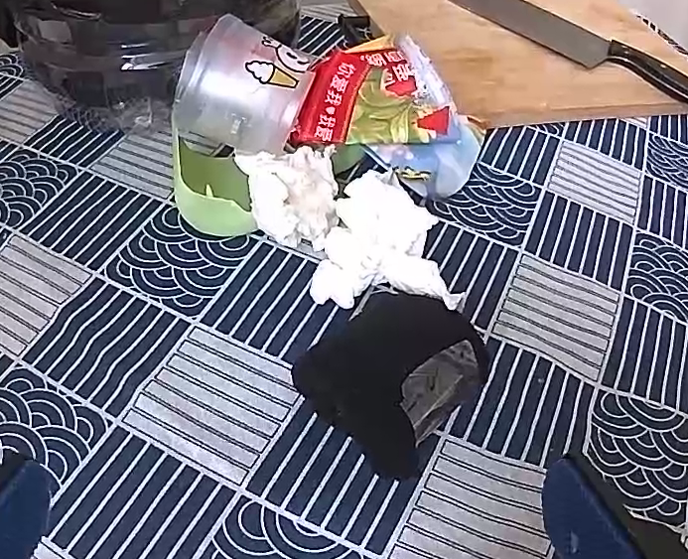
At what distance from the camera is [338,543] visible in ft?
0.876

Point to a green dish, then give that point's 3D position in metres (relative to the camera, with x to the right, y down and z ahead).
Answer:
[209, 197], at (-0.078, -0.048, 0.348)

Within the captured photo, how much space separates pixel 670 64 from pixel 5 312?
2.208 feet

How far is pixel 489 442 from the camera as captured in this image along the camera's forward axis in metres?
0.306

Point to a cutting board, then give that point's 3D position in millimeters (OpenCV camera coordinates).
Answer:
(522, 48), at (176, -223, 547)

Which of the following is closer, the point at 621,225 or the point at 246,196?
the point at 246,196

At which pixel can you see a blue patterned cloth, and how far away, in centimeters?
[56, 365], 31.3 centimeters

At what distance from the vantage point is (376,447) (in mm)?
262

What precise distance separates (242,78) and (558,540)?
29.4cm

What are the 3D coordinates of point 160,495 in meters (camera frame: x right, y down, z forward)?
(-0.087, 0.105, 0.273)

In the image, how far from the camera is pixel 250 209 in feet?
1.192

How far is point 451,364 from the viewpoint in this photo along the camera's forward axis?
0.283m

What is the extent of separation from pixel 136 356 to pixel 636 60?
53.5cm

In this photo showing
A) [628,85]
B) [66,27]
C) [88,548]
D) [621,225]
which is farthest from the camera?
[628,85]

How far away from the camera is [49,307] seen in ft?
1.104

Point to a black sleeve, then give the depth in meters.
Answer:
(388,375), 0.273 meters

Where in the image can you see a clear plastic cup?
(239, 87)

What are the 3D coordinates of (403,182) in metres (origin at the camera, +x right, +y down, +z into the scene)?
(0.040, -0.064, 0.402)

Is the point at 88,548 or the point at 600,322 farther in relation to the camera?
the point at 600,322

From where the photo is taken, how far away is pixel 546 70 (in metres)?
0.526

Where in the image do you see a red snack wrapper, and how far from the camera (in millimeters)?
[373, 102], 397 millimeters

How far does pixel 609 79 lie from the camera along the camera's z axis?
20.94 inches

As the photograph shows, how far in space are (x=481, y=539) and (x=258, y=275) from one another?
0.198m
